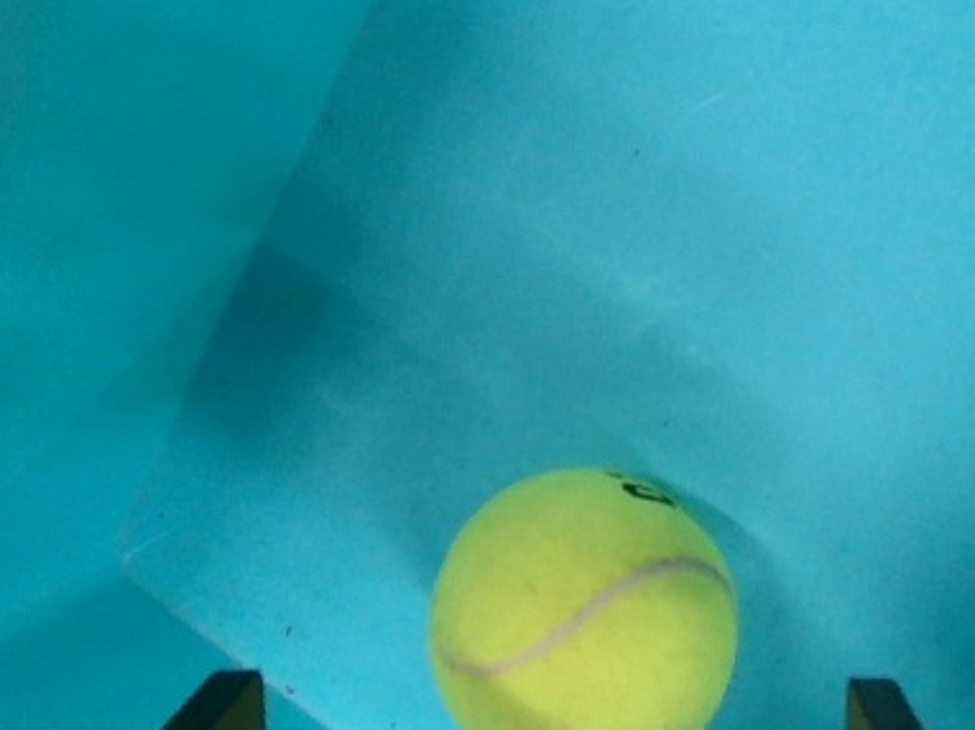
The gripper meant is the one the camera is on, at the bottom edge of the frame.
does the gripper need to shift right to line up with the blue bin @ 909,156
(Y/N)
Y.
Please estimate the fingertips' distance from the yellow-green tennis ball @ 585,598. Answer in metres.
About 0.023 metres.
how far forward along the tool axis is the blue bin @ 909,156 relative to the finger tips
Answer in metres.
About 0.048 metres.
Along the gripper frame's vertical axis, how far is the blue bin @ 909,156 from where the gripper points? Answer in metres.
Up: 0.092 metres.
